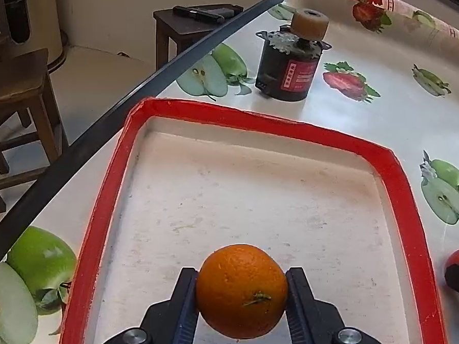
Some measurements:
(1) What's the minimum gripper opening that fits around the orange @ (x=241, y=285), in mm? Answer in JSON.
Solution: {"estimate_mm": 31}
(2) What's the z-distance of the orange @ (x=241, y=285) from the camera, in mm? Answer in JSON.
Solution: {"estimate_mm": 102}
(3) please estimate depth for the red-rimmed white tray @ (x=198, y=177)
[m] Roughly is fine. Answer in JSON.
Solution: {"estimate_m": 0.21}
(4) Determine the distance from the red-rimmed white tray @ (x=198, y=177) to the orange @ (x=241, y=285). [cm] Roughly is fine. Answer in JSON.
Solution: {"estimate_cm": 12}
